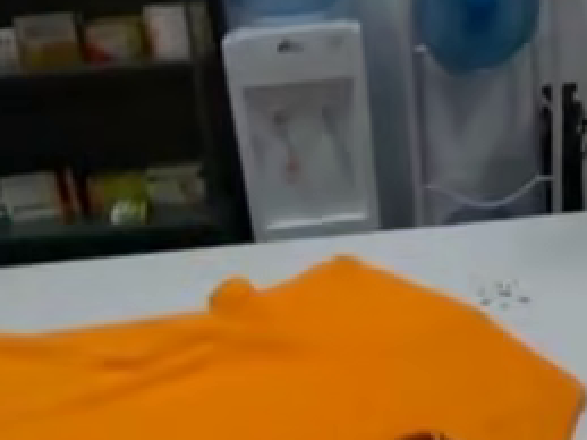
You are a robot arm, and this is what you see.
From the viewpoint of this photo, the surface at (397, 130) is 204 centimeters away.
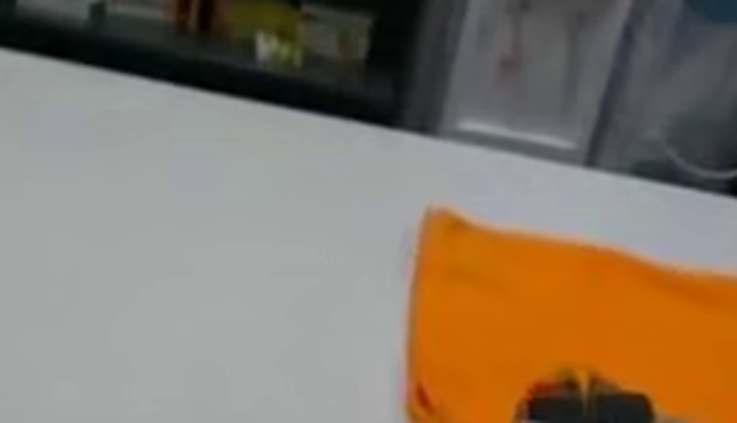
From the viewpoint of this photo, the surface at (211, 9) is 195 centimeters away.
